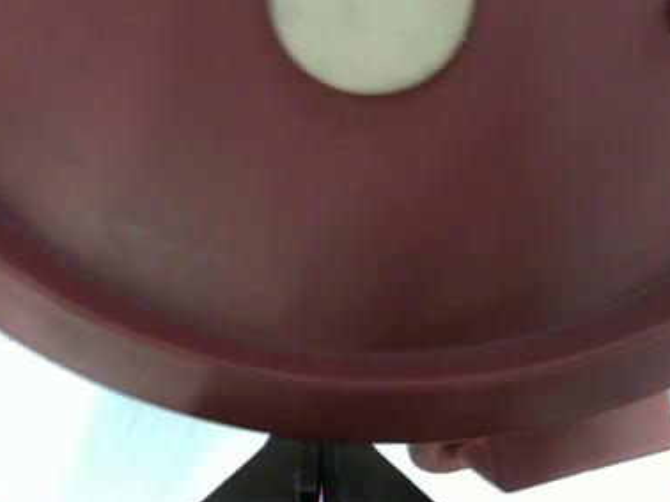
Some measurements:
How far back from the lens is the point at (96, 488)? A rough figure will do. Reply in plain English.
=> The z-distance from the camera to the point at (96, 488) is 30 cm.
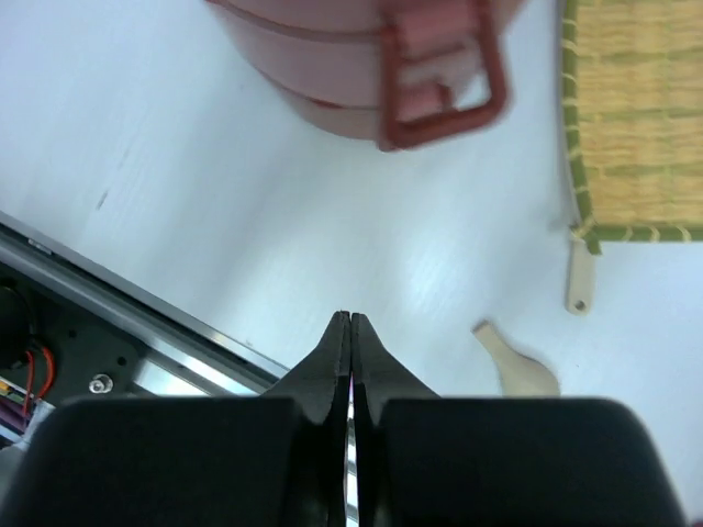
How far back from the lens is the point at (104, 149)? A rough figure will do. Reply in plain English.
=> The z-distance from the camera to the point at (104, 149) is 29 cm.
